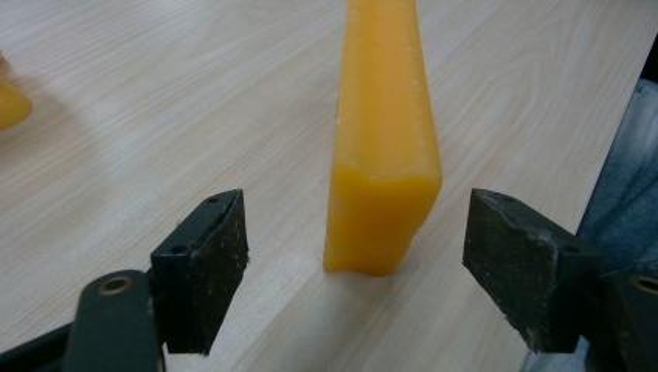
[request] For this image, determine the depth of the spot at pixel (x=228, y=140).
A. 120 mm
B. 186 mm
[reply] B
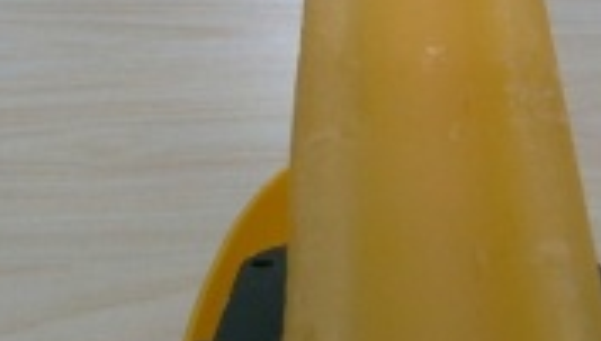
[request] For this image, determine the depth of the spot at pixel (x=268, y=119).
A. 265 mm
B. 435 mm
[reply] A
